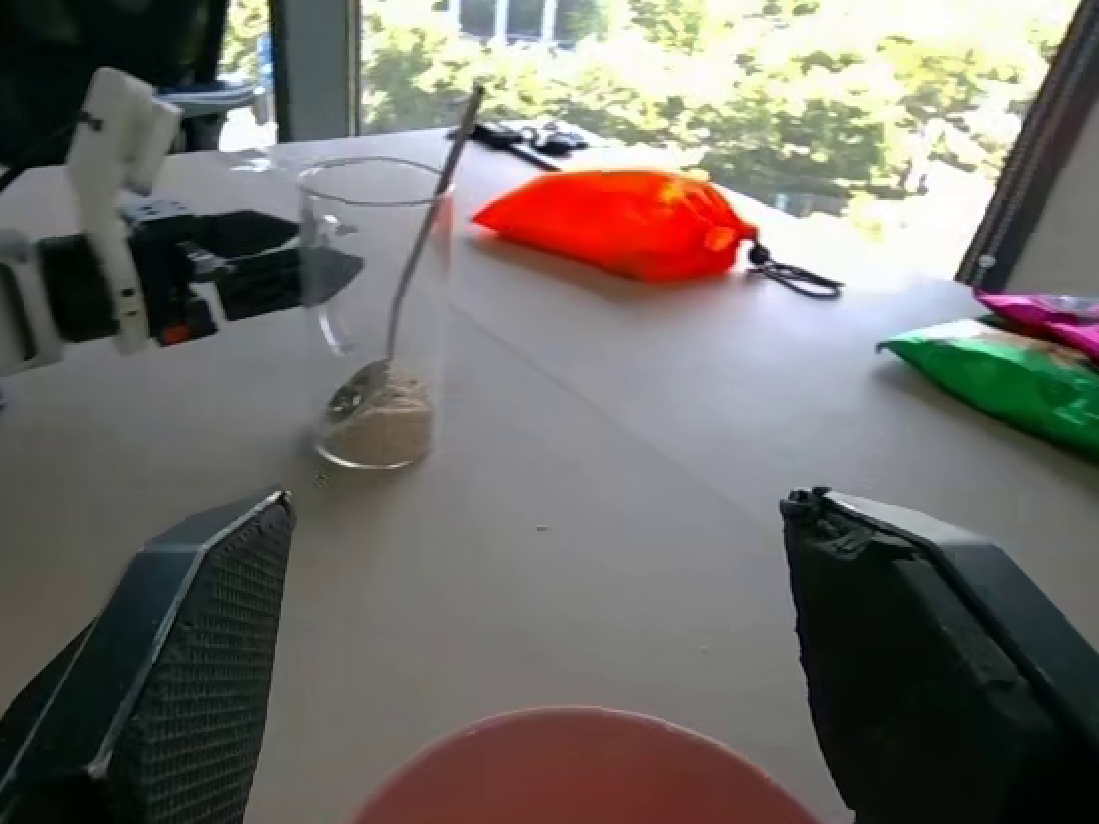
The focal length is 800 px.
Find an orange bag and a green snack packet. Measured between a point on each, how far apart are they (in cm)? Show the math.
Orange bag: at (644, 225), depth ≈ 56.4 cm
Green snack packet: at (1027, 381), depth ≈ 44.3 cm
Offset across the image ≈ 22.6 cm
Depth offset = 56.4 - 44.3 = 12.1 cm
Straight-line distance = √(offset across the image² + depth offset²) = √(22.6² + 12.1²) = 25.6 cm
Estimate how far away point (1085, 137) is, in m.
0.670
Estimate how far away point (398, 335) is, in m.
0.337
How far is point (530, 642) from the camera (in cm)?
29.9
